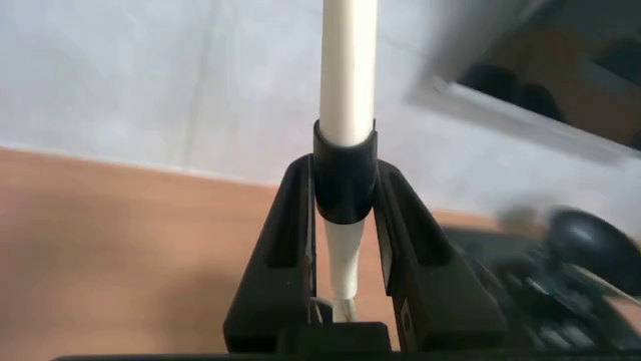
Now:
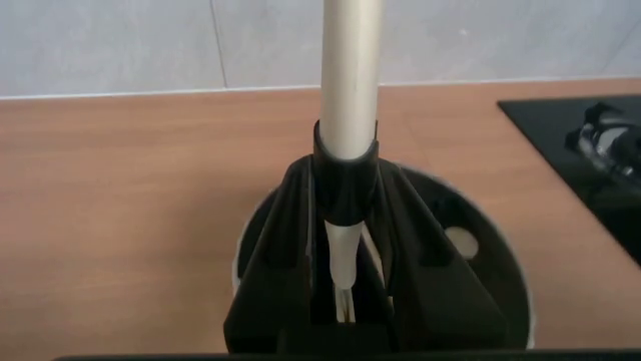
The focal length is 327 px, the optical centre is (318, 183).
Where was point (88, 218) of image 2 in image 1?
[46, 280]
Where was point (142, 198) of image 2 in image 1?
[99, 265]
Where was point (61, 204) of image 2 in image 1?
[18, 264]
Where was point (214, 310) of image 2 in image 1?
out of view
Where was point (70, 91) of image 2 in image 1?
[22, 141]
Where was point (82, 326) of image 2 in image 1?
out of view
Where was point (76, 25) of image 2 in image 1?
[57, 95]
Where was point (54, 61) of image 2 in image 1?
[17, 115]
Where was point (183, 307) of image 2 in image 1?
out of view
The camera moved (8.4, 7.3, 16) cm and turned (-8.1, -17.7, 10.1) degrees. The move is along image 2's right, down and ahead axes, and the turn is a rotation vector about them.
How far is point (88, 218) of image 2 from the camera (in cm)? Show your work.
In image 1: (46, 280)
Lens distortion: small
Without the rotation = (46, 280) rotated by (8.1, 17.7, -10.1) degrees = (203, 249)
Shift in x = 203 - 88 = 115 px
Pixels from centre = 203 - 318 = -115 px
Depth = (focal length * move right - pixels from centre * move ahead) / shift = (327 * 8.4 - (-115) * 16) / 115 = (2746.8 - (-1840)) / 115 = 4586.8 / 115 = 39.9 cm
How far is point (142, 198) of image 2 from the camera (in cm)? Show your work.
In image 1: (99, 265)
Lens distortion: small
Without the rotation = (99, 265) rotated by (8.1, 17.7, -10.1) degrees = (238, 233)
Shift in x = 238 - 142 = 96 px
Pixels from centre = 238 - 318 = -80 px
Depth = (focal length * move right - pixels from centre * move ahead) / shift = (327 * 8.4 - (-80) * 16) / 96 = (2746.8 - (-1280)) / 96 = 4026.8 / 96 = 41.9 cm
